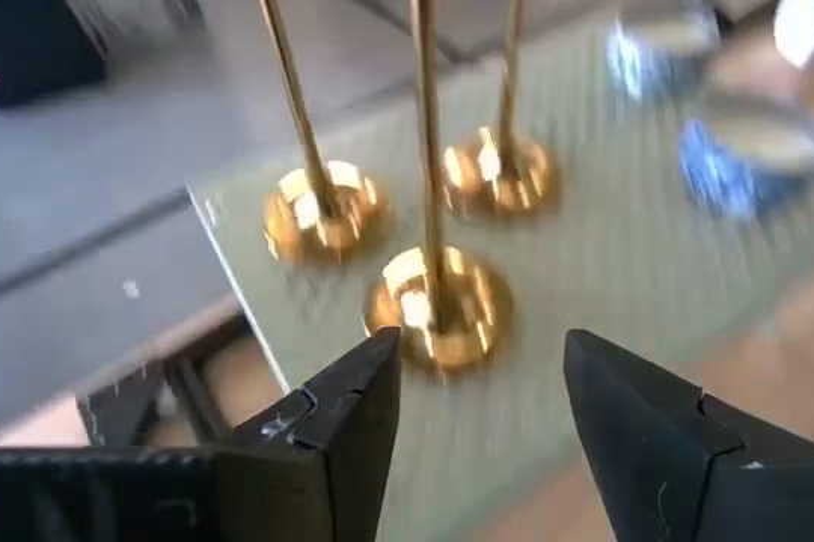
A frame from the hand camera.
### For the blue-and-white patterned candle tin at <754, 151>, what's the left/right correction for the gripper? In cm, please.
Right: 14.1 centimeters.

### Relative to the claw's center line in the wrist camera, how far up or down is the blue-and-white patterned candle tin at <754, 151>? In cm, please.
Up: 3.2 centimeters.

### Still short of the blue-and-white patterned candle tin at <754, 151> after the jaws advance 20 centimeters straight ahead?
No.

